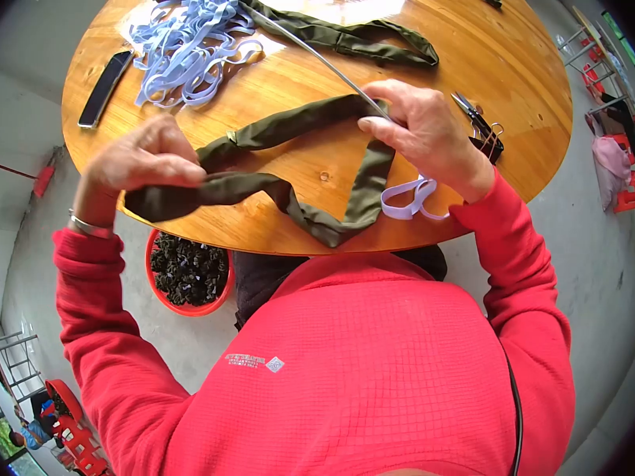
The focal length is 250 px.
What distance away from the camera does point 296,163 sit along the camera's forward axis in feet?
0.865

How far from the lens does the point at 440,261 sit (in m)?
0.494

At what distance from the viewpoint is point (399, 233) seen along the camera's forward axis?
10.21 inches

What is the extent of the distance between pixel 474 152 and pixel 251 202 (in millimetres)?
231

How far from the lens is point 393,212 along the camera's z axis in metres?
0.235

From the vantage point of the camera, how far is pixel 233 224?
26.5 cm

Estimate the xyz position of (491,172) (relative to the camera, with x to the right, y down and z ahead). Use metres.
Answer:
(0.157, -0.058, 0.173)

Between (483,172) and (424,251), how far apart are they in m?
0.343

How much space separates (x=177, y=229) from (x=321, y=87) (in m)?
0.250

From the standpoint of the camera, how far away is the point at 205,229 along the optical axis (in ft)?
0.871

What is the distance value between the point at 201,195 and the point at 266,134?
0.107 metres

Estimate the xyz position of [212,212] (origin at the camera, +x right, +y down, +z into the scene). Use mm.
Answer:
(-121, -29, 264)

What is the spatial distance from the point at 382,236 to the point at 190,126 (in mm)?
276

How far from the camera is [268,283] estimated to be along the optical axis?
45.1cm

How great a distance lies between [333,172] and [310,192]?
1.34 inches

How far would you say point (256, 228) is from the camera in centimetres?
26.5

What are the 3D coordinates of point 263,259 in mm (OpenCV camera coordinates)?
(-104, 41, 466)

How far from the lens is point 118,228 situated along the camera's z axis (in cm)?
98.4
